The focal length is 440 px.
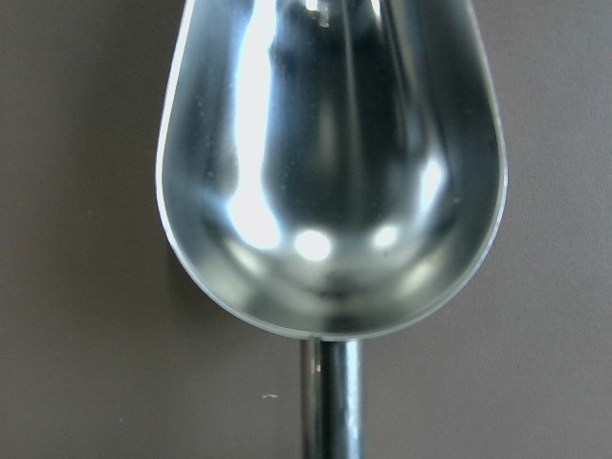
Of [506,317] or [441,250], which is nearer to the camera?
[441,250]

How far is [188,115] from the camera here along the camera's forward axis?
0.441ft

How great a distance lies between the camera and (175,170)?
0.13 m

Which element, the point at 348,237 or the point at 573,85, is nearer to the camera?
the point at 348,237

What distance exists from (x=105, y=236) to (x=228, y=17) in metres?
0.09

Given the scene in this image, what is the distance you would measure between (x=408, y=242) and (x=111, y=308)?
0.12m

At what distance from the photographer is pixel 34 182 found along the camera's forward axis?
0.17 meters

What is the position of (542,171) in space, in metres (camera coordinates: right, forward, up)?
(0.088, 0.165, 0.021)

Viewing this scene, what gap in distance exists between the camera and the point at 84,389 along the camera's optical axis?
6.81 inches

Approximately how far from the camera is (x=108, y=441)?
0.17m

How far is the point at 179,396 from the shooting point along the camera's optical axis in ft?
0.57

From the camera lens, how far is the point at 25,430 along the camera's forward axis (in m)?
0.17

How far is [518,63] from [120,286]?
17.1cm

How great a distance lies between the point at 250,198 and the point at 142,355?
81 millimetres

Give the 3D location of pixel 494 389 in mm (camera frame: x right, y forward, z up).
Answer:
(73, 172, -63)

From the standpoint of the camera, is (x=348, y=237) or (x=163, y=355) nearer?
(x=348, y=237)

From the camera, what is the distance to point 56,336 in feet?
0.56

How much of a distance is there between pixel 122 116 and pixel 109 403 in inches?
4.38

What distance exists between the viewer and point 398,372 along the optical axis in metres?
0.17

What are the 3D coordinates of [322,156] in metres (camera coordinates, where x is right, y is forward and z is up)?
(0.005, 0.140, 0.023)
